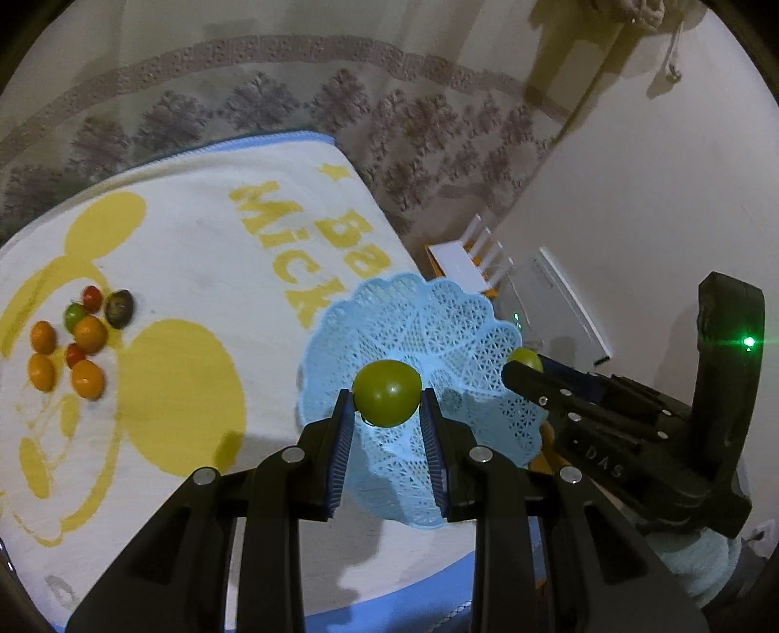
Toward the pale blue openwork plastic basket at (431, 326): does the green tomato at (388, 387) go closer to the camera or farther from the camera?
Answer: Farther
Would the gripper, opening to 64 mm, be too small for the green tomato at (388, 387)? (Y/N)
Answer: N
